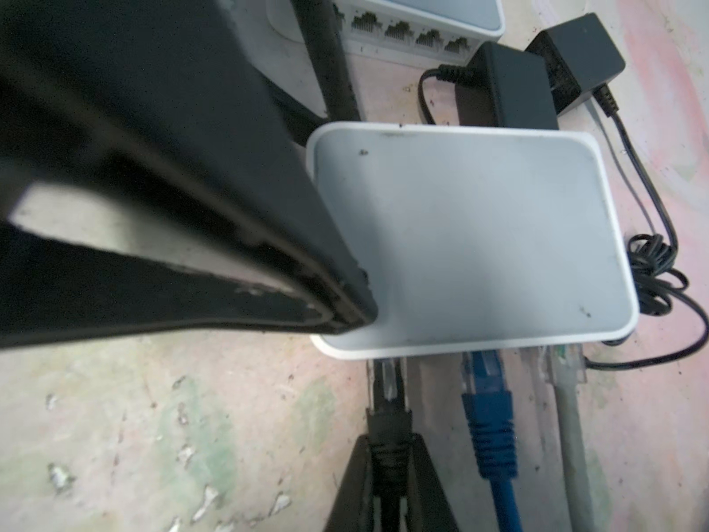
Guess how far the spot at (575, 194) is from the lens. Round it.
4 inches
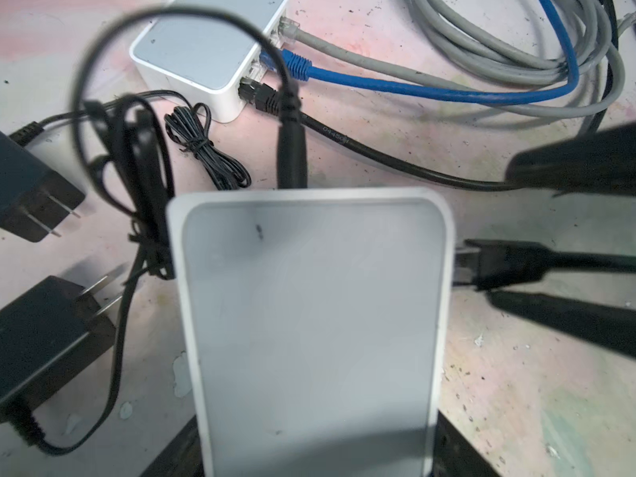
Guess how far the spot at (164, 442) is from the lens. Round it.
5 inches
